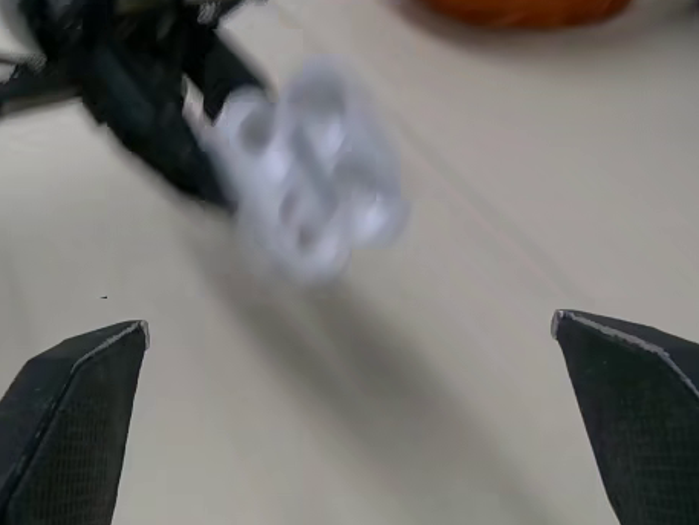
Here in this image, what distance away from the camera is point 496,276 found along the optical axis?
0.332 m

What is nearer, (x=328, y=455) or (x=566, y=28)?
(x=328, y=455)

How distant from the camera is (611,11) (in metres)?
0.518

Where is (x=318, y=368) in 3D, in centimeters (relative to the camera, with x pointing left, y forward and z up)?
(1.5, 29.1, -5.2)

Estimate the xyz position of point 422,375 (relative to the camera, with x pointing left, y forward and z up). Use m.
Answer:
(-0.035, 0.287, -0.054)

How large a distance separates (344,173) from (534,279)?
0.178 metres

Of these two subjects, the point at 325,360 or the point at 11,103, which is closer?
the point at 11,103

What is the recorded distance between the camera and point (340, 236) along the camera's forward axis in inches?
7.29

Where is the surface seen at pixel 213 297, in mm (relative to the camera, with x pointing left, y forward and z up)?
(75, 321, -19)

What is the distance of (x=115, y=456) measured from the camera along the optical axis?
0.278 feet

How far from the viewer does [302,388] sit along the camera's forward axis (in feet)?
0.929

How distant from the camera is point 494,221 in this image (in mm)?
364

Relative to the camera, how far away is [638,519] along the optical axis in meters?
0.081

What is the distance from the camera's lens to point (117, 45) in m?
0.200

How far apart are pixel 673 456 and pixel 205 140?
0.152 m

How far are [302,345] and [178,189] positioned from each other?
132 millimetres

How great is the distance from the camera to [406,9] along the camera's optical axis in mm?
551

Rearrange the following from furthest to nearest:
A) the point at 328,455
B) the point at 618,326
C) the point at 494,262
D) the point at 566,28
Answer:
1. the point at 566,28
2. the point at 494,262
3. the point at 328,455
4. the point at 618,326

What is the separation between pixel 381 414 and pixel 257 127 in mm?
148

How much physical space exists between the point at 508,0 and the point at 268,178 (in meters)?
0.380

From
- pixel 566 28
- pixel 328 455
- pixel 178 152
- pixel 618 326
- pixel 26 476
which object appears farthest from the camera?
pixel 566 28

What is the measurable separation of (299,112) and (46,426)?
5.62 inches

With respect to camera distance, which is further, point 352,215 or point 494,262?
point 494,262
